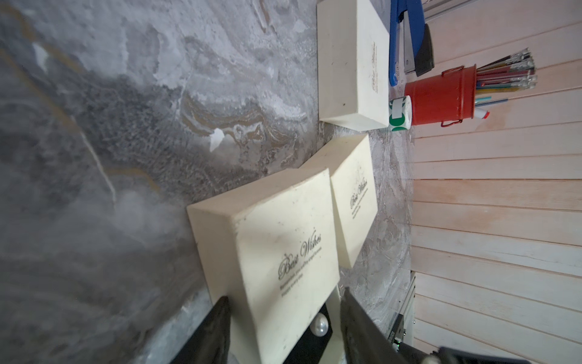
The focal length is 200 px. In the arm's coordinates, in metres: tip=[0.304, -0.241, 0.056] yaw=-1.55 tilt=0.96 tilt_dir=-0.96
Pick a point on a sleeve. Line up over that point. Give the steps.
Sleeve: pixel (273, 252)
Going straight down, the gripper lands at: (281, 299)
Offset right in the picture ≈ -0.006 m
Offset up in the picture ≈ 0.022 m
Picture right, in the arm's axes = (cos(yaw), sin(yaw)) = (cos(-1.55), sin(-1.55)) = (0.021, -1.000)
Picture up, in the arm's axes = (-sin(yaw), cos(yaw)) = (1.000, 0.021)
Move = offset right × picture right + offset up × picture up = -0.006 × (0.021, -1.000) + 0.022 × (1.000, 0.021) = (0.022, 0.006) m
Target = tip + move = (0.304, -0.241) + (0.022, 0.006) = (0.326, -0.235) m
Length of the move = √(0.022² + 0.006²) = 0.023 m
Lined up to begin with (within 0.02 m)? 0.023 ≥ 0.02, so no
